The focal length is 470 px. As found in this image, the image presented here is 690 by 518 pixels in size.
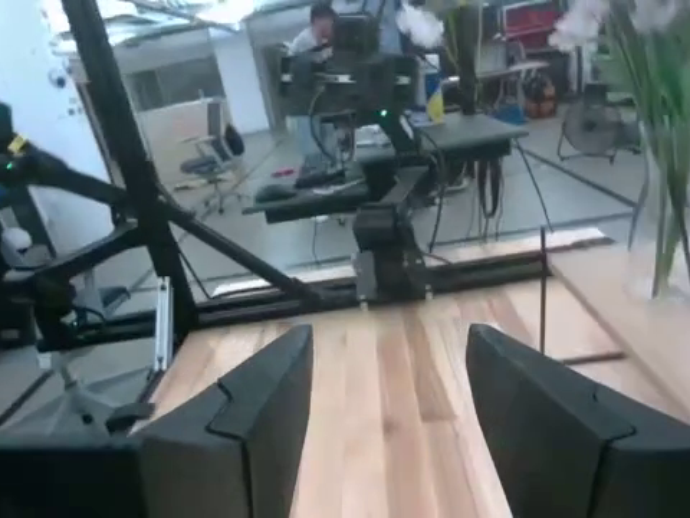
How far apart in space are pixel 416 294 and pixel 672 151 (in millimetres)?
457

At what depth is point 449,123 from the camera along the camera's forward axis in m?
1.520

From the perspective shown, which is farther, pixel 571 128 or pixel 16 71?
pixel 571 128

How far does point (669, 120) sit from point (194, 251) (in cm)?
65.6

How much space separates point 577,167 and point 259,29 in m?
3.321

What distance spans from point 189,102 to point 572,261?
5035mm

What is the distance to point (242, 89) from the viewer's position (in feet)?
15.907

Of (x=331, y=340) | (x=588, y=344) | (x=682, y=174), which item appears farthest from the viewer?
(x=331, y=340)

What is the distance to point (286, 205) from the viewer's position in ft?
4.123

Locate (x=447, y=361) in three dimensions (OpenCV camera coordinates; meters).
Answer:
(0.134, 0.134, 0.605)

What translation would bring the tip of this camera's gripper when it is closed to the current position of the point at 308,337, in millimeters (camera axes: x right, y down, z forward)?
(-19, -3, -11)

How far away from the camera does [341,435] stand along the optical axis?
518mm

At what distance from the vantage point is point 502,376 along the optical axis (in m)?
0.086

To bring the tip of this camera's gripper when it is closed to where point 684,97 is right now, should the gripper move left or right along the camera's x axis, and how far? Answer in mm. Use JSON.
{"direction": "right", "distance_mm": 241}

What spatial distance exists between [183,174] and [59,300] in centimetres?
463.0

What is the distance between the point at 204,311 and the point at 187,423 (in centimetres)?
81.0

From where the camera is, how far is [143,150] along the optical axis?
27.59 inches

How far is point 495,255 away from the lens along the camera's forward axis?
0.843m

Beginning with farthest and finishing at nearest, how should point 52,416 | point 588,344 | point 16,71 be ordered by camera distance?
point 16,71
point 52,416
point 588,344

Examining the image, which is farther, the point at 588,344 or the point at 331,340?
the point at 331,340

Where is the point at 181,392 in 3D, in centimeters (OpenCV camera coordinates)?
(-22.6, 18.4, 64.4)

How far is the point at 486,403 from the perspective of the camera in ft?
0.308

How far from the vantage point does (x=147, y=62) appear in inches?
189.08

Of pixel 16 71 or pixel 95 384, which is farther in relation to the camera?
pixel 16 71

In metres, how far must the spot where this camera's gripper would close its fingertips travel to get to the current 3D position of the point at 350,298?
0.676

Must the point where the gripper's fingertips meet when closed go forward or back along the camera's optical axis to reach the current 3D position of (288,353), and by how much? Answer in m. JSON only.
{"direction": "back", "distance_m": 0.022}

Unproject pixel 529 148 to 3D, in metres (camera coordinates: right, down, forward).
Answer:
(1.972, -1.174, 4.967)
